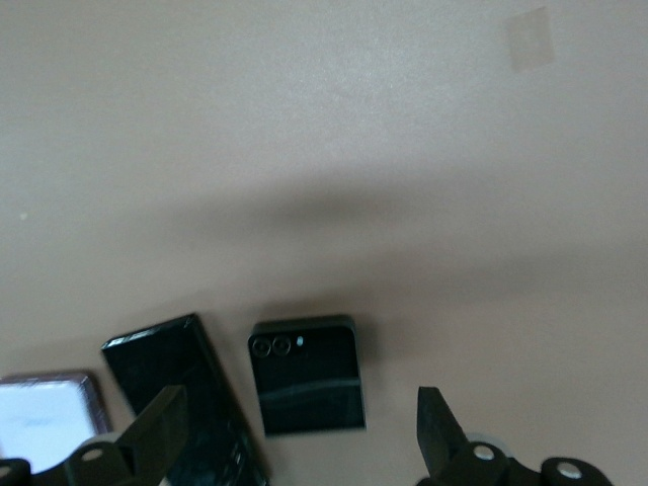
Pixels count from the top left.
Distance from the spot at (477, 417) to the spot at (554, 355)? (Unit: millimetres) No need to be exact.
~69 millimeters

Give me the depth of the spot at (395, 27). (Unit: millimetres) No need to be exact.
~216 millimeters

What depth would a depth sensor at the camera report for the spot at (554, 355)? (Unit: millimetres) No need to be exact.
~265 millimeters

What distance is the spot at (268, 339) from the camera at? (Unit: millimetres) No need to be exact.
~254 millimeters

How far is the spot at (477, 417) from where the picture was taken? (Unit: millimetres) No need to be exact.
~280 millimeters

